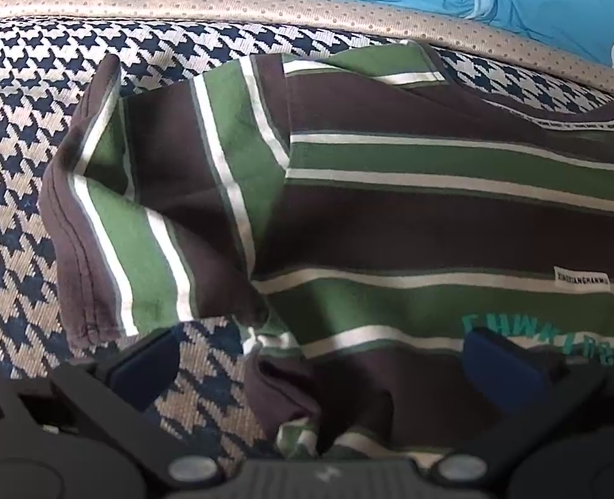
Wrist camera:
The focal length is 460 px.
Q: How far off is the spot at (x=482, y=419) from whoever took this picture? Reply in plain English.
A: Around 6.5 inches.
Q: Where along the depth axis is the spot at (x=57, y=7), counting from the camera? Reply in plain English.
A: The depth is 11.2 inches.
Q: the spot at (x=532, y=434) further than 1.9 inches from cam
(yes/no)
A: Yes.
